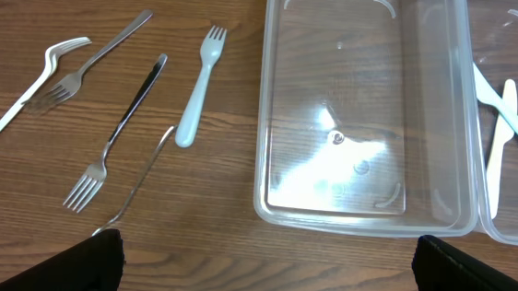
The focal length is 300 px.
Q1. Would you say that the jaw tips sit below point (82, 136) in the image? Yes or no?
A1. Yes.

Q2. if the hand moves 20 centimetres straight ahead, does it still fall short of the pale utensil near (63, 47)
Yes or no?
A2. Yes.

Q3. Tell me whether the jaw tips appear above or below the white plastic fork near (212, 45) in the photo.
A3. In the photo, the jaw tips are below the white plastic fork near (212, 45).

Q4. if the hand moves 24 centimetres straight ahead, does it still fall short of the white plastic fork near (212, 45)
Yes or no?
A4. Yes.

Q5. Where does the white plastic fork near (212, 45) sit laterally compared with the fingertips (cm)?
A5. 7.2 centimetres left, more or less.

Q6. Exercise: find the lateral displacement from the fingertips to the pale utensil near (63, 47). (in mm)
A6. Roughly 253 millimetres left.

